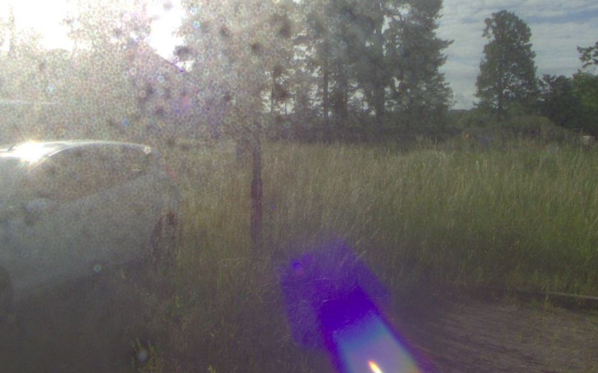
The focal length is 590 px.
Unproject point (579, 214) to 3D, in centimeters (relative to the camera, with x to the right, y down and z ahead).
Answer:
(303, 27, 683)

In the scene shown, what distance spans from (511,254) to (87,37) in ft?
227

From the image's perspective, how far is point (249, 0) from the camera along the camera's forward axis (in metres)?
4.97

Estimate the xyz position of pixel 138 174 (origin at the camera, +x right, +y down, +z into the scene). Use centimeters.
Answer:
(-176, -12, 625)

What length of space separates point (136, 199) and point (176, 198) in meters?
0.72

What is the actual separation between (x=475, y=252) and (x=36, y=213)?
4.38 metres

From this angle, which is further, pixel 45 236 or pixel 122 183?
pixel 122 183

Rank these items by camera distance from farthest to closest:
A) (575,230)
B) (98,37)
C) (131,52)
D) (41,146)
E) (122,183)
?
1. (98,37)
2. (131,52)
3. (575,230)
4. (122,183)
5. (41,146)

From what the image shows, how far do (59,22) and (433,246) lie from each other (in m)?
66.3

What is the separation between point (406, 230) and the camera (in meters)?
6.06

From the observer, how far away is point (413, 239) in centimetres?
665

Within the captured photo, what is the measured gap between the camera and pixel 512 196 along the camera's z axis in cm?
804

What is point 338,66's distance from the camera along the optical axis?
5419 cm

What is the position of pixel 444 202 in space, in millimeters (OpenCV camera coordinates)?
(1659, 170, 7076)

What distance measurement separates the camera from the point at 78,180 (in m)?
6.94

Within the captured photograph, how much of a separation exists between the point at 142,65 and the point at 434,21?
31.3 meters

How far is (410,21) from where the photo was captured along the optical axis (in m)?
47.2

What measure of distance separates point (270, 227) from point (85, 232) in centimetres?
179

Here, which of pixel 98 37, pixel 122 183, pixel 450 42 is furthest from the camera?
pixel 98 37

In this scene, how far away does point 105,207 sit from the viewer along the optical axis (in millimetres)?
5528

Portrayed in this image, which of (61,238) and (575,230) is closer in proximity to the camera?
(61,238)

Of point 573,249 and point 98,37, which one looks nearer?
point 573,249

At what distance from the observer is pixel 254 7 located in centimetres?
518
